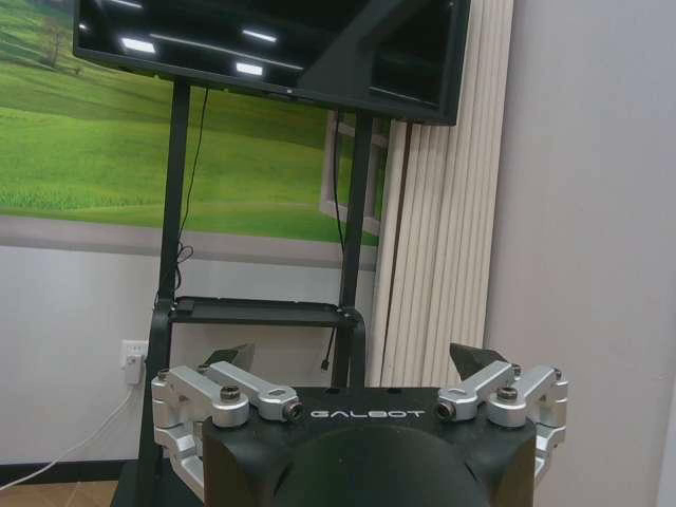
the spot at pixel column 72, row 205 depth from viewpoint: 1.148 metres
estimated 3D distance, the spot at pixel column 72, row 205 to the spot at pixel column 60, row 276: 0.204 metres
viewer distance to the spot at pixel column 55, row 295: 1.163 metres
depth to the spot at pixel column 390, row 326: 1.252 metres
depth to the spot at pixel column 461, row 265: 1.281 metres
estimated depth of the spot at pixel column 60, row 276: 1.161 metres
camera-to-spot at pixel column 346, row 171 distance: 1.310 metres
